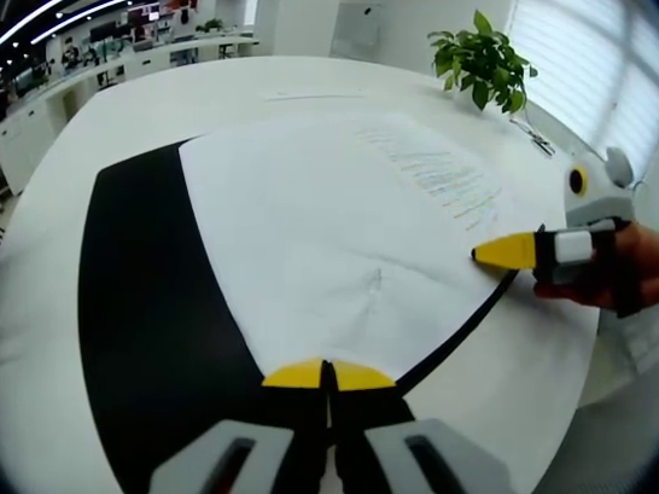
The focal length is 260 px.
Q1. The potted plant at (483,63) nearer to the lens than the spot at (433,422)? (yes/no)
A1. no

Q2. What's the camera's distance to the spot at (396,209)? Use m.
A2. Roughly 0.208 m.

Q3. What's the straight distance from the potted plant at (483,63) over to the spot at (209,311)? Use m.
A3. I get 0.929 m.

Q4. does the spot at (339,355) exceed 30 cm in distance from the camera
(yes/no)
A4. no

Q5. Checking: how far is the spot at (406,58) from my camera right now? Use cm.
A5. 220.4 cm.

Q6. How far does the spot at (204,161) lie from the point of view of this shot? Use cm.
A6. Roughly 22.4 cm.

